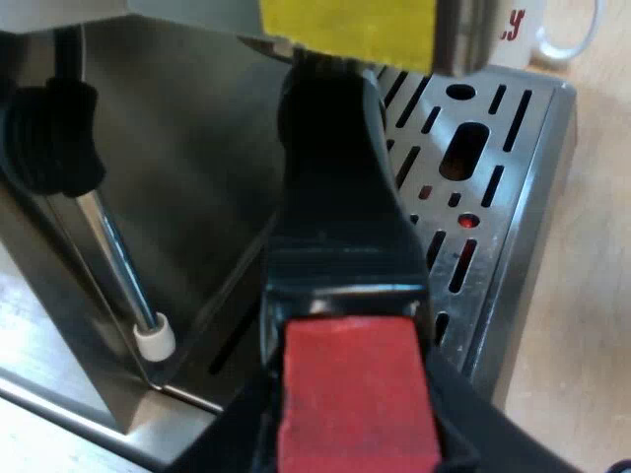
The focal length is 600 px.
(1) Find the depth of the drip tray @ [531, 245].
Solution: Close to 29.7 cm.
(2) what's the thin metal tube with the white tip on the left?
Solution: It looks like the steam wand of an espresso machine.
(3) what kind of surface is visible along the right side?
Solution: A light wood-look surface
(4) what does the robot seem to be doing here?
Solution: It seems to be handling the black handle at the front of the machine.
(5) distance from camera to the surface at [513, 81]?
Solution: Around 38.6 cm.
